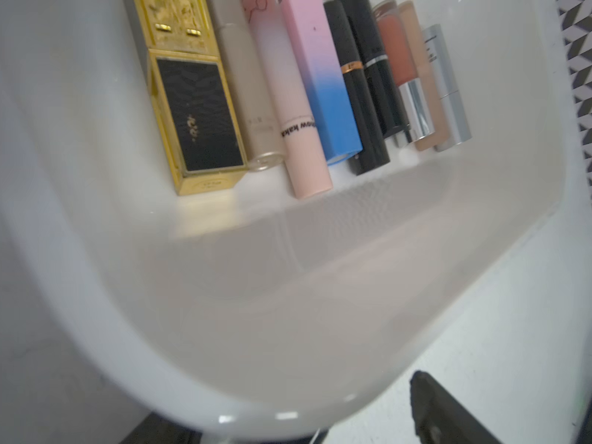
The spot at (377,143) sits 14.7 cm from the camera.
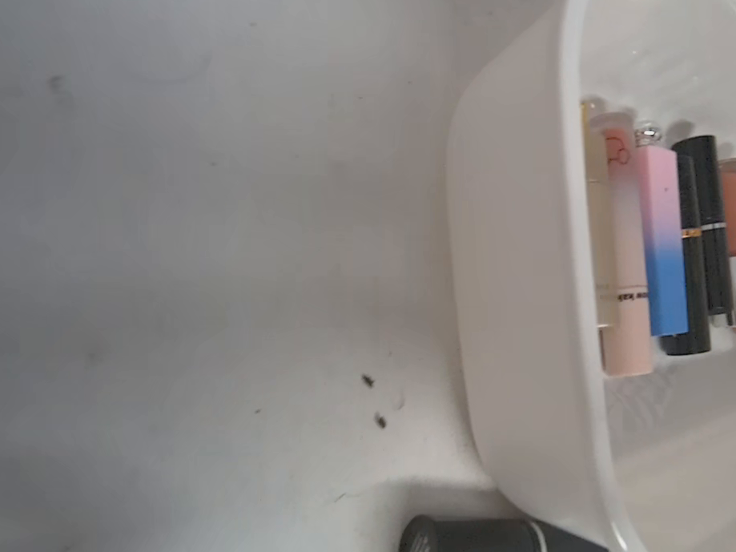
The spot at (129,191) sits 14.3 cm from the camera.
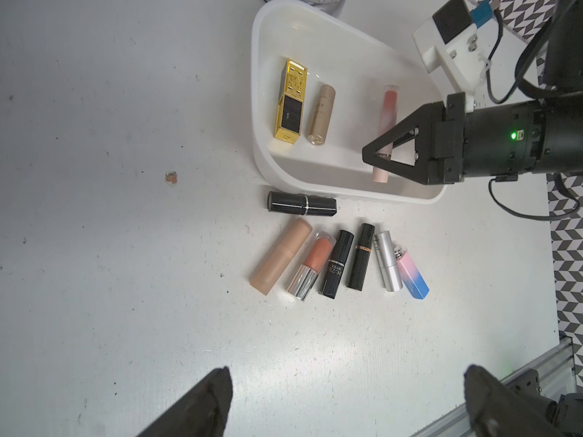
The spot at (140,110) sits 25.9 cm from the camera.
